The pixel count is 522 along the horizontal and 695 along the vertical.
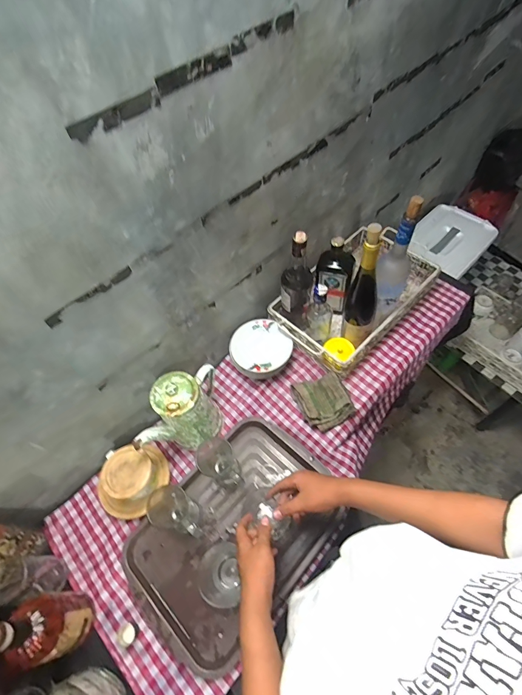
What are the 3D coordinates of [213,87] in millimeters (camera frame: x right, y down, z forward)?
(-65, -360, 470)

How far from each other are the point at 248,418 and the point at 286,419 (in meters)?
0.09

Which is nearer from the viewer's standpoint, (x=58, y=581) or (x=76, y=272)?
(x=76, y=272)

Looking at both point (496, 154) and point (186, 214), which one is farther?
point (496, 154)

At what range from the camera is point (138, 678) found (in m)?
0.61

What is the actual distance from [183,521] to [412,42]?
3.469ft

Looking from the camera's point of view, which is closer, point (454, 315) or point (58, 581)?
point (58, 581)

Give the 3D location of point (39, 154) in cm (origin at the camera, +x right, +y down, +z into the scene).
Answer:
(-24.5, -21.4, 37.7)

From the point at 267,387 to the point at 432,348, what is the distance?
47.4 cm

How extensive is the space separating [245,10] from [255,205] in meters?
0.28

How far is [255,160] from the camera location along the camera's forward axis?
606 mm

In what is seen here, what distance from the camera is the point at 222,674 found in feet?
1.96

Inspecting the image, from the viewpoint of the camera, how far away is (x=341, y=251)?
797 millimetres

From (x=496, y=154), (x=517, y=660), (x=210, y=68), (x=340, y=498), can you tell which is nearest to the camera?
(x=517, y=660)

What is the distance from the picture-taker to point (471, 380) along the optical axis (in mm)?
1545

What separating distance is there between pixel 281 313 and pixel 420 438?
3.486 ft

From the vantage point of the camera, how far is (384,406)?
0.90m

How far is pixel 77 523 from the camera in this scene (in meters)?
0.76

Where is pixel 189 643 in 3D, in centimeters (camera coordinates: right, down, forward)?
(-13.1, 54.0, 62.0)

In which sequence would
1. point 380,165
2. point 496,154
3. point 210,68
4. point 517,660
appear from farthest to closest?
point 496,154 > point 380,165 > point 210,68 > point 517,660

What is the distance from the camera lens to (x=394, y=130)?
2.865ft

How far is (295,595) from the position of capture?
0.58m

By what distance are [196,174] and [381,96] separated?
0.51 meters
